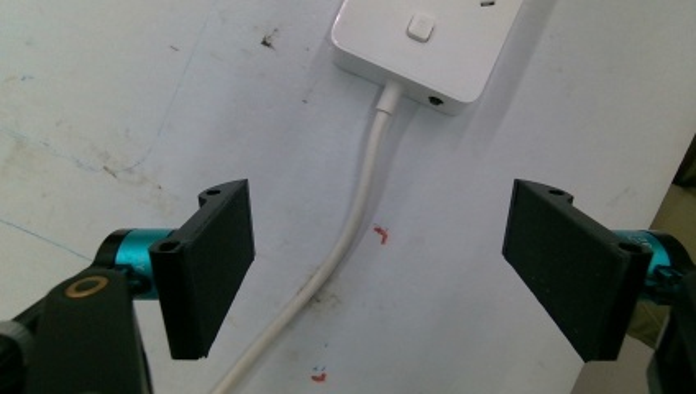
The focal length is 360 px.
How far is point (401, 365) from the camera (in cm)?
22.0
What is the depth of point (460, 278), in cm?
21.7
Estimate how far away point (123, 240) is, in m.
0.080
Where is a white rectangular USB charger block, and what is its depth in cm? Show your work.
Location: (421, 43)
Opposite edges: (335, 57), (496, 57)
Span in pixels = 496 − 335 = 161 px
Actual span ≈ 8.6 cm
Depth = focal length × actual span / span in pixels = 360 × 8.6 / 161 = 19.2 cm
